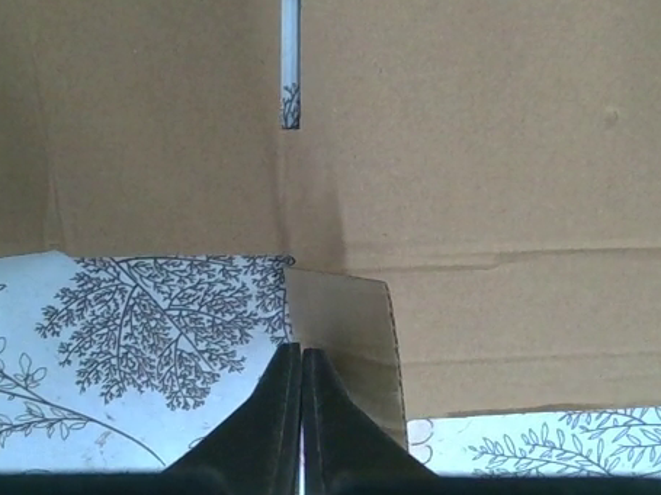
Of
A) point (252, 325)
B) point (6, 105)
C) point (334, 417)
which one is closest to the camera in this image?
point (334, 417)

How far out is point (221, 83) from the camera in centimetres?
14.4

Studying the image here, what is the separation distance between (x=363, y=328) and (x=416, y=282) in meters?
0.018

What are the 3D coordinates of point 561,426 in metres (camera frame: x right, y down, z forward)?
(0.068, 0.053, 0.182)

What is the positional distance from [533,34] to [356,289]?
0.242 ft

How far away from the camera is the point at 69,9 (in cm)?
13.5

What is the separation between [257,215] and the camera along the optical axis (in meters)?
0.152

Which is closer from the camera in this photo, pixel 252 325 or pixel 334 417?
pixel 334 417

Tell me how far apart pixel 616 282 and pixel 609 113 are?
0.045 metres

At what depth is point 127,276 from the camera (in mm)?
151

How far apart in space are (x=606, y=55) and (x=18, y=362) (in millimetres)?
163

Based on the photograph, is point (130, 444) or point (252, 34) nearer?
point (252, 34)

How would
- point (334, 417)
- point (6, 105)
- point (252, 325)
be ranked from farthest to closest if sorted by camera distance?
point (252, 325)
point (6, 105)
point (334, 417)

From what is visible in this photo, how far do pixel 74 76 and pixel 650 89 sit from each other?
137 millimetres

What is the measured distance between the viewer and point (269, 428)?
93mm

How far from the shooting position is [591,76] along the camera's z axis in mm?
155

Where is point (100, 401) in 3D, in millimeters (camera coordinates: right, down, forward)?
(-60, 40, 159)

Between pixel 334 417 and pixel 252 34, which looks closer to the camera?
pixel 334 417

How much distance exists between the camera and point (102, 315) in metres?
0.153

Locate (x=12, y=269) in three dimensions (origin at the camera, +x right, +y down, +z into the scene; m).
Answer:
(-0.076, 0.005, 0.147)

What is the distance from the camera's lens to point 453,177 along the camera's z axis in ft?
0.515

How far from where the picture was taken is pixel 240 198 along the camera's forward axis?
0.494 feet
